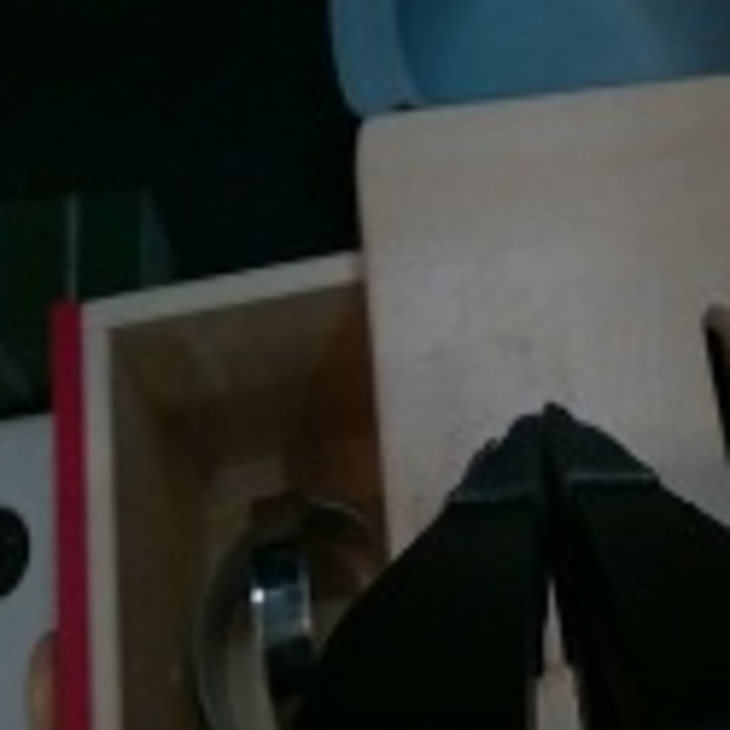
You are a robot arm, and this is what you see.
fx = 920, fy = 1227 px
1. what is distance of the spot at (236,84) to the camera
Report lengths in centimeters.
34.5 centimeters.
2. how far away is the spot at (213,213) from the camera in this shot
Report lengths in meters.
0.330 meters.
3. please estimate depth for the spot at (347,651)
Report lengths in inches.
3.3 inches.
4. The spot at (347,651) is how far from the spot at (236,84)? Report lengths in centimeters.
28.3 centimeters.
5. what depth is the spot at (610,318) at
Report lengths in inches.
7.4 inches.
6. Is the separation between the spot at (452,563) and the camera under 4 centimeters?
Nope.
